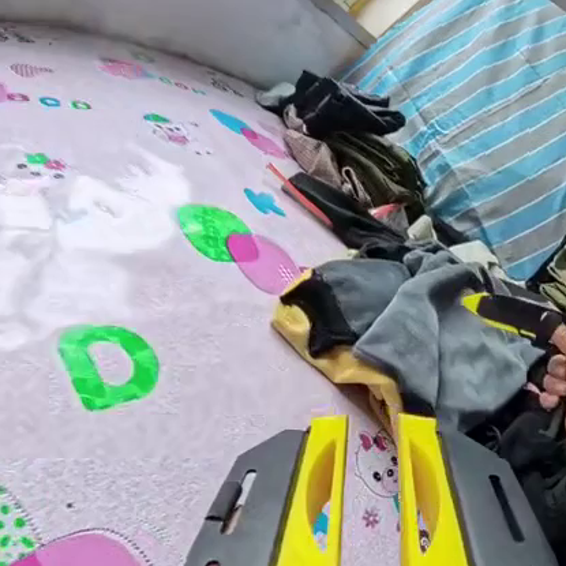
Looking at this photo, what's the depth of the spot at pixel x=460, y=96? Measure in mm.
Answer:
Approximately 1395 millimetres
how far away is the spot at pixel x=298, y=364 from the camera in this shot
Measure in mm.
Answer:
Approximately 498 millimetres
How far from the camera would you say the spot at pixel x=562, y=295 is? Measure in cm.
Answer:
Approximately 101.6 centimetres
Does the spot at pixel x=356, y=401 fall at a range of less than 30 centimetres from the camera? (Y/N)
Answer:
N
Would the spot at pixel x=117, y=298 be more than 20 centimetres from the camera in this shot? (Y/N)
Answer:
Y
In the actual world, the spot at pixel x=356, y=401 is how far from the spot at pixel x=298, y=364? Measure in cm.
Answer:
Approximately 10.1 centimetres
